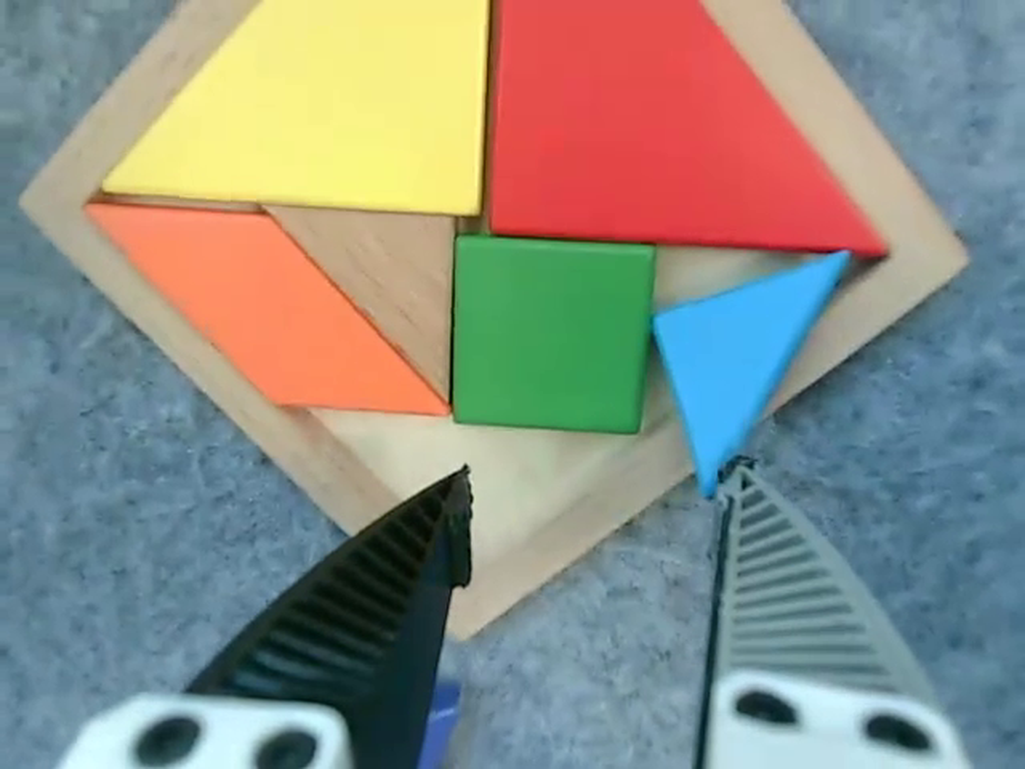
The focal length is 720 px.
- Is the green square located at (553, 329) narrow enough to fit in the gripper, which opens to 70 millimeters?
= Yes
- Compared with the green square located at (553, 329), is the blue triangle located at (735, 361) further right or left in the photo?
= right
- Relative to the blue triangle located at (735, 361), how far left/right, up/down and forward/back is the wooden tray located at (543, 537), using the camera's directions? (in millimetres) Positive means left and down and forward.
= [32, 35, 20]
